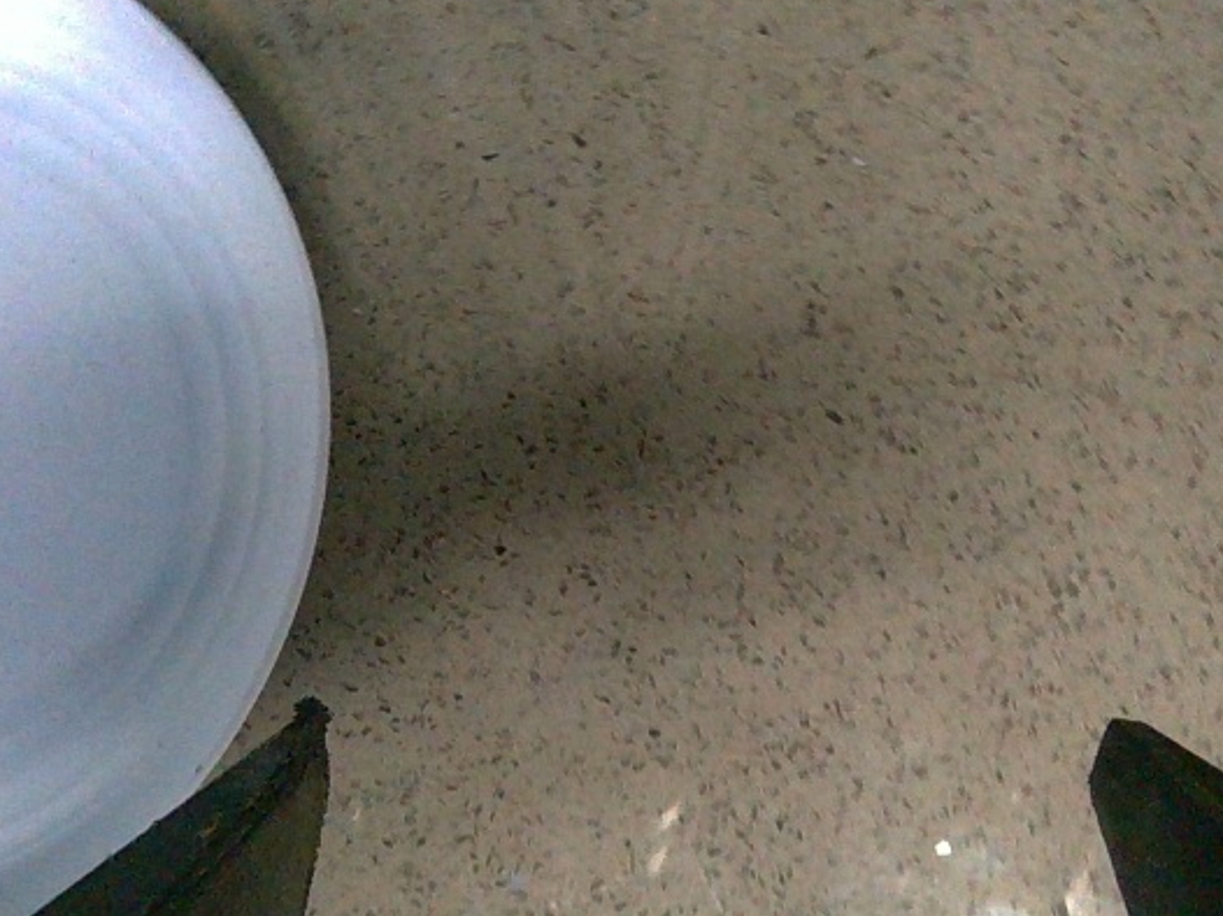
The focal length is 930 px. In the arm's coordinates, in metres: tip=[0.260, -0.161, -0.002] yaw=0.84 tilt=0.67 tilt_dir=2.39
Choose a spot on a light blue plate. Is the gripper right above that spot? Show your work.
Light blue plate: at (66, 459)
Going straight down, the gripper lands at: (649, 708)
Gap right in the image ~ -0.125 m
Gap up in the image ~ 0.049 m
Image right, in the arm's axes = (cos(yaw), sin(yaw)) = (cos(0.84), sin(0.84)) = (0.667, 0.745)
Image up, in the arm's axes = (-sin(yaw), cos(yaw)) = (-0.745, 0.667)
Move = gap right * image right + gap up * image up = -0.125 * (0.667, 0.745) + 0.049 * (-0.745, 0.667) = (-0.120, -0.060) m
New position = tip + move = (0.260, -0.161) + (-0.120, -0.060) = (0.140, -0.221) m
Length of the move = sqrt((-0.120)**2 + (-0.060)**2) = 0.134 m
Lined up (within 0.02 m)? 0.134 >= 0.02, so no
